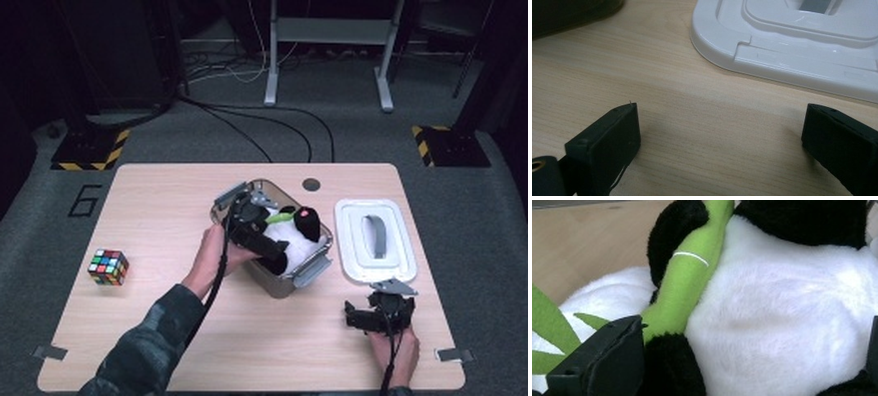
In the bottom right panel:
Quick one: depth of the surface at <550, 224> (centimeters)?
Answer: 17.5 cm
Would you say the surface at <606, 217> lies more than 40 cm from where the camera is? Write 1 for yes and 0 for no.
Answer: 0
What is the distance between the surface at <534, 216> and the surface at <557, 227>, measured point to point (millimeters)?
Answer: 12 mm
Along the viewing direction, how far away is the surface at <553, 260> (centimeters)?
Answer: 20.4 cm
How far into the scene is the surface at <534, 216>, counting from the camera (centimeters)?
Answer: 16.9 cm
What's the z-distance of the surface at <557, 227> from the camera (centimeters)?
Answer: 17.8 cm
